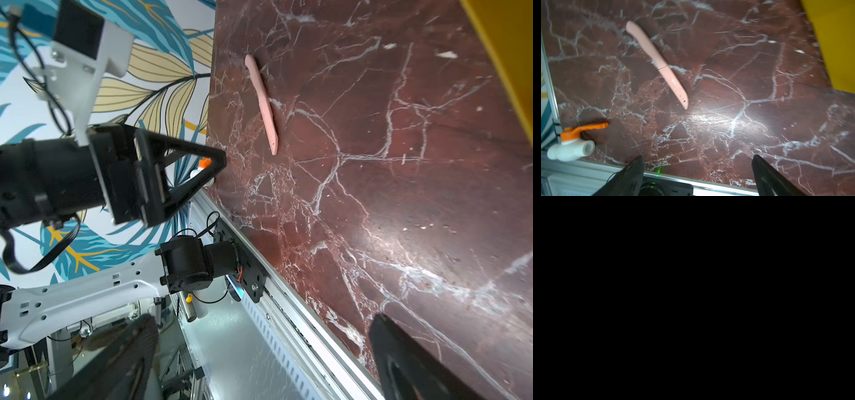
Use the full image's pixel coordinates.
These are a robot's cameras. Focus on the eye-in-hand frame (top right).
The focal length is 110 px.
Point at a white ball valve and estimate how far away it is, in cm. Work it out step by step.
Position in the image: (571, 144)
Endpoints: (575, 127), (580, 157)
Size in the image = √((580 - 575)² + (157 - 127)²) = 30 px
Actual size ≈ 6.3 cm
Distance from the camera = focal length · actual size / size in the image = 110 · 6.3 / 30 = 23.1 cm
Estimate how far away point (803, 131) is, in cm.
22.1
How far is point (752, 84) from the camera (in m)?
0.205
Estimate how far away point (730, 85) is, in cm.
20.8
